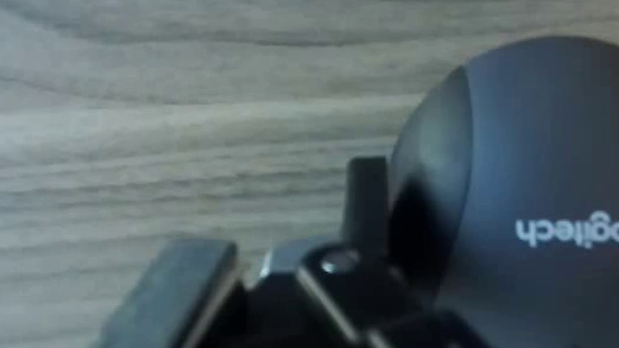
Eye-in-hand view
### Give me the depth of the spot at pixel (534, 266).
152mm.

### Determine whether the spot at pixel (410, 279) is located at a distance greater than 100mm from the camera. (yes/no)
Yes.

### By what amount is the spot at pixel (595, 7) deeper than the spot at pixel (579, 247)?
80mm.

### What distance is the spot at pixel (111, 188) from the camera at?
248mm.

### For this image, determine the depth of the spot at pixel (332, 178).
244mm.

